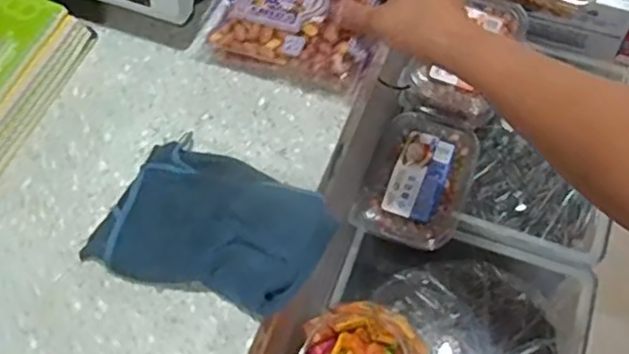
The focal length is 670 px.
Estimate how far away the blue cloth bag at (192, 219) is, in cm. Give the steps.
Endpoints: (123, 194), (310, 275)
True size ≈ 15.4 cm
Apparent size = √((310 − 123)² + (275 − 194)²) = 204 px
Distance = focal length × true size ÷ apparent size = 670 × 15.4 ÷ 204 = 50.6 cm
